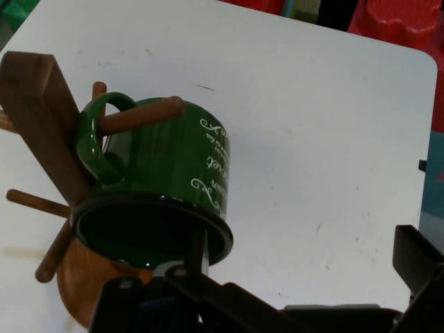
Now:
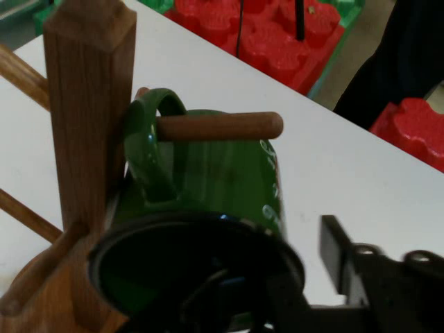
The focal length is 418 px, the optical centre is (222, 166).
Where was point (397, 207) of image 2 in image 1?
[378, 97]
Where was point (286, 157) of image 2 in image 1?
[265, 81]
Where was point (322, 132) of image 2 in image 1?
[295, 46]
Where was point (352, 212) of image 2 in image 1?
[335, 115]
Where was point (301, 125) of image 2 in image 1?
[274, 44]
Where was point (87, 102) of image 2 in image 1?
[43, 128]
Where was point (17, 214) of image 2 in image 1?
[37, 205]
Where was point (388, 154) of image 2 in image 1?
[362, 48]
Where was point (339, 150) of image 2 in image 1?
[314, 58]
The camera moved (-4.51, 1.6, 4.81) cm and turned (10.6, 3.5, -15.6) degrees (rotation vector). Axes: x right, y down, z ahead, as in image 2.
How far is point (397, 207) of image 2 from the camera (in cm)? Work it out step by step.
Match in image 1: (378, 97)
Lens distortion: small
With the camera's turn undone = (378, 97) rotated by (-10.6, -3.5, 15.6) degrees = (351, 214)
Shift in x = 351 - 397 = -46 px
Pixels from centre = 351 - 222 = 129 px
Depth = (focal length × move right - pixels from centre × move ahead) / shift = (418 × (-4.51) - 129 × 4.81) / (-46) = (-1885.18 - 620.49) / (-46) = -2505.67 / (-46) = 54.5 cm
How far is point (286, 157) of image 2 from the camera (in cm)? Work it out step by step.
Match in image 1: (265, 81)
Lens distortion: small
With the camera's turn undone = (265, 81) rotated by (-10.6, -3.5, 15.6) degrees = (249, 170)
Shift in x = 249 - 286 = -37 px
Pixels from centre = 249 - 222 = 27 px
Depth = (focal length × move right - pixels from centre × move ahead) / shift = (418 × (-4.51) - 27 × 4.81) / (-37) = (-1885.18 - 129.87) / (-37) = -2015.05 / (-37) = 54.5 cm
